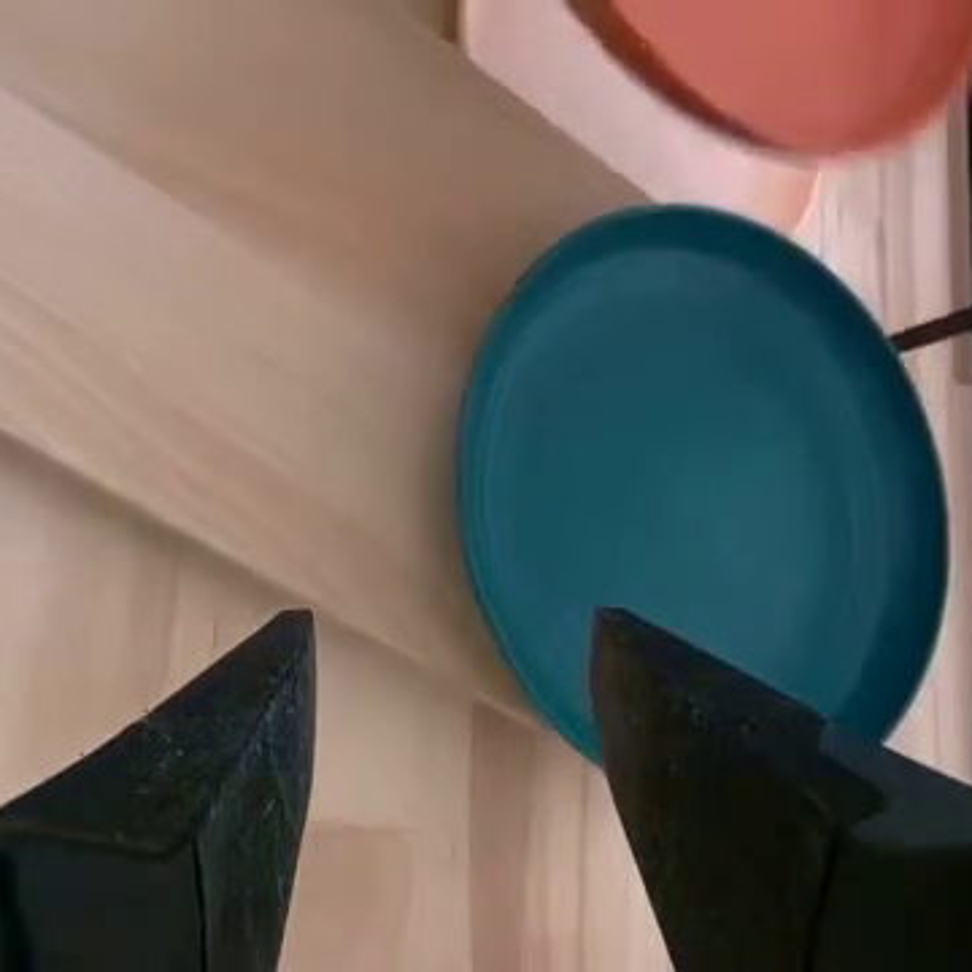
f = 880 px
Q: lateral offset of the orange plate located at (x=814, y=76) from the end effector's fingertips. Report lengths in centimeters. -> 11 to the right
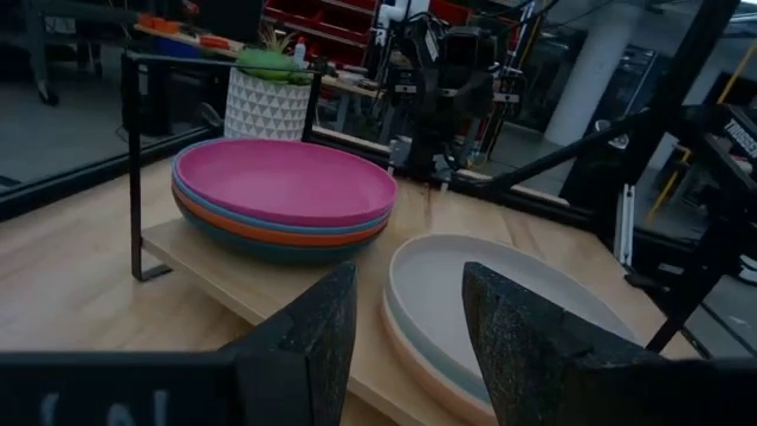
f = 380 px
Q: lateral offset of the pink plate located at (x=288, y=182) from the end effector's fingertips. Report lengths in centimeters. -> 10 to the left
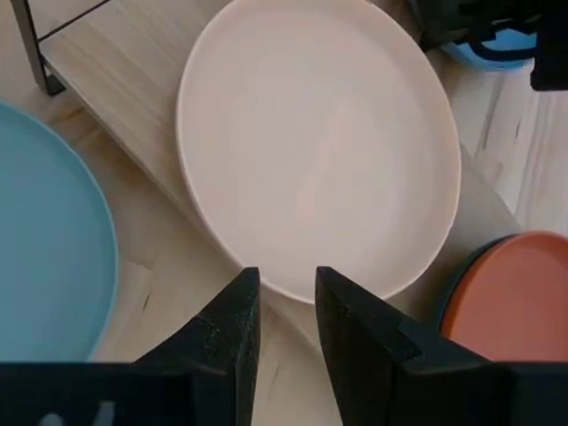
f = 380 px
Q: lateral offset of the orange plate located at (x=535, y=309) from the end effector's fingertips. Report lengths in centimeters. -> 19 to the right
